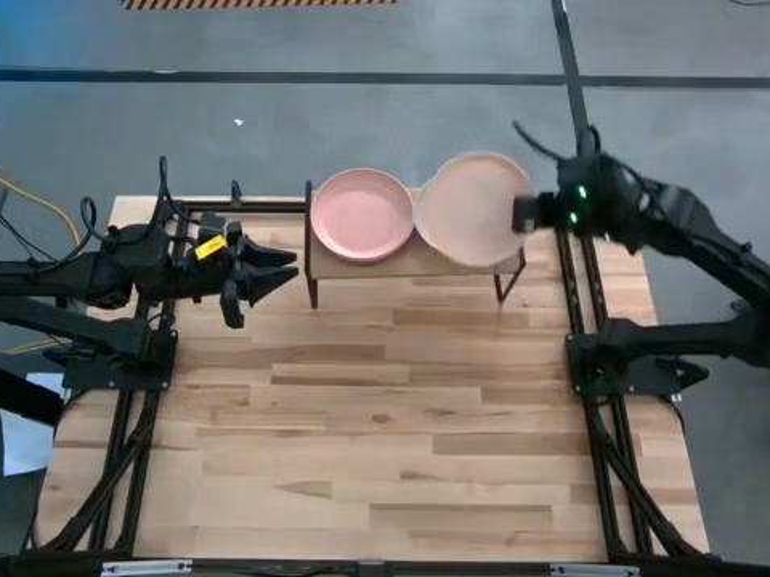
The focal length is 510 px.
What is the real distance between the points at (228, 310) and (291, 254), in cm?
13.6
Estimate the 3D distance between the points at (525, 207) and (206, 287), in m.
0.463
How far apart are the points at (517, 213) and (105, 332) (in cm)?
71.1
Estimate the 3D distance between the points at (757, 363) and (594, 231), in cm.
30.3
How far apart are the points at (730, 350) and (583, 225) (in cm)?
29.8
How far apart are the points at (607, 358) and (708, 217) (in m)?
0.354
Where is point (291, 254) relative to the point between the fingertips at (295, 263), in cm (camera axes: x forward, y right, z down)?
0.7, -0.8, -1.4
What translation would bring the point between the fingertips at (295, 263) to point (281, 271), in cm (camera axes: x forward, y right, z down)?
-2.5, -1.6, 1.2
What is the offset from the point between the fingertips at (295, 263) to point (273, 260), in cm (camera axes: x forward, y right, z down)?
1.2, -3.3, -0.5
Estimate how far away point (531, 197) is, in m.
0.745
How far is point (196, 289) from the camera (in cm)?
67.7
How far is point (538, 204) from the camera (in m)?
0.747
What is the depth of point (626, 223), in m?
0.641
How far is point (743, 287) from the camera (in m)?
0.644
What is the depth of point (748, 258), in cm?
63.4
